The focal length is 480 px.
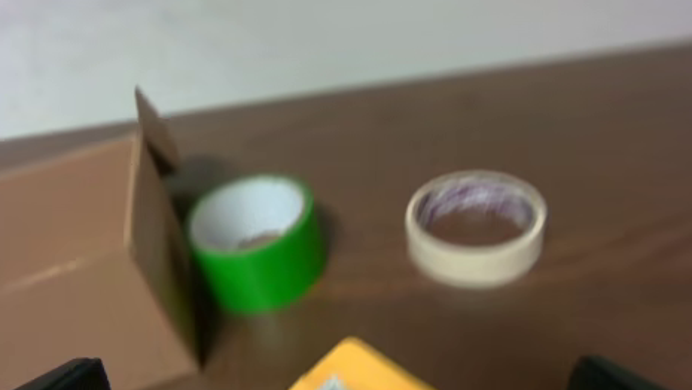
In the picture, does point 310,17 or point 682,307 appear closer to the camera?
point 682,307

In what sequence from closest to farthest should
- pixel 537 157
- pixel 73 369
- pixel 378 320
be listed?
pixel 73 369 → pixel 378 320 → pixel 537 157

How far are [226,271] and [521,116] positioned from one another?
326 mm

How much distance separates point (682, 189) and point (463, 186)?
15.5 centimetres

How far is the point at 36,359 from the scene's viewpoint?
0.237 meters

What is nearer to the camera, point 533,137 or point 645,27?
point 533,137

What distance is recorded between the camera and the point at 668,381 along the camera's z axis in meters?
0.233

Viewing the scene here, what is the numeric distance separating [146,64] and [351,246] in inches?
15.40

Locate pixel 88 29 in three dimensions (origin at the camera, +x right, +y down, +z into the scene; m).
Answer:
(-0.301, -0.193, 0.561)

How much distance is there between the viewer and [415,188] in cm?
40.2

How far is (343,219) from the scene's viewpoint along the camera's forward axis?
382 mm

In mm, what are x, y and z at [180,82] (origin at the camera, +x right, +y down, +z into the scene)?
(-205, -139, 598)

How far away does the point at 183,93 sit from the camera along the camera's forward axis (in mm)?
606

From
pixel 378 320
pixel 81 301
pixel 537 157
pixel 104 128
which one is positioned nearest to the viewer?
pixel 81 301

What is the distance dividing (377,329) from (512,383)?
80 mm

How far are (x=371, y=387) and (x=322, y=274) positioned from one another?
0.108 m

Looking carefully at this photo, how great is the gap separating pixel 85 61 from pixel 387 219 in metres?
0.445

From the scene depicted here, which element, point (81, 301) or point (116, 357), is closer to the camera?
point (81, 301)

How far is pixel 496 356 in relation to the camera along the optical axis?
258 millimetres

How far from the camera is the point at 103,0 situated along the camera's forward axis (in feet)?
1.787

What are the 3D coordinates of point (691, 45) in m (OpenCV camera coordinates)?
(0.387, -0.167, 0.554)

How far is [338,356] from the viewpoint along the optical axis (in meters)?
0.255

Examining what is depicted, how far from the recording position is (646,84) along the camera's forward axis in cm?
49.3
